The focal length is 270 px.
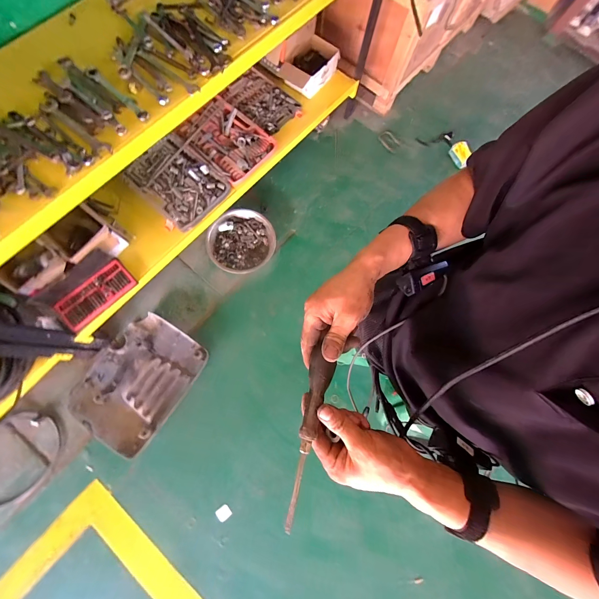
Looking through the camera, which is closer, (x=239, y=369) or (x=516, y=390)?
(x=516, y=390)

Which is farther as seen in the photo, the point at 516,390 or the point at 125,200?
the point at 125,200

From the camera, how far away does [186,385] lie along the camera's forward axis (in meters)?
1.282

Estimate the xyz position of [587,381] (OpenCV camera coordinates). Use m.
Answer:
(0.197, 0.056, 0.186)

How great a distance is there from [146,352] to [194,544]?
84.1 cm

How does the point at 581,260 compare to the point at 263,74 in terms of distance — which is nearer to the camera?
the point at 581,260

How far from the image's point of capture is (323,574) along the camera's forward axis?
1.109m

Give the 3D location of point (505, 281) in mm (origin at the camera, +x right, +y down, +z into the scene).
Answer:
(194, -17, 257)

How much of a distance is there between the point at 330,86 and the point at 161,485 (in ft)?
6.935

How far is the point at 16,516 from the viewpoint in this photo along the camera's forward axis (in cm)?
113.0

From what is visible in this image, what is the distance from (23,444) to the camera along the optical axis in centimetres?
118.6

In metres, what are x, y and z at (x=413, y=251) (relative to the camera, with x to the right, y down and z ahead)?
(0.148, -0.062, 0.355)

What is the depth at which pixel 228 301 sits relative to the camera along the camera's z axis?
1.449 metres

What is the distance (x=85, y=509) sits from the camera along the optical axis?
115.9 centimetres

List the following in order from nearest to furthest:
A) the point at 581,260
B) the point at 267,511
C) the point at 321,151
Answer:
the point at 581,260 < the point at 267,511 < the point at 321,151

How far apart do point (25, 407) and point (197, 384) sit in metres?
0.737

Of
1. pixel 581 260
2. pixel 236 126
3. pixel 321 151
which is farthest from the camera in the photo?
pixel 321 151

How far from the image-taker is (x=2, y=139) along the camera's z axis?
694mm

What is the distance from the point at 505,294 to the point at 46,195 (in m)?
0.975

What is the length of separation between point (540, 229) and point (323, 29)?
186.5cm

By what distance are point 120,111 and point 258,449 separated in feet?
4.332

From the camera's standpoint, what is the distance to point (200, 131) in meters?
1.309

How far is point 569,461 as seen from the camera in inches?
9.13
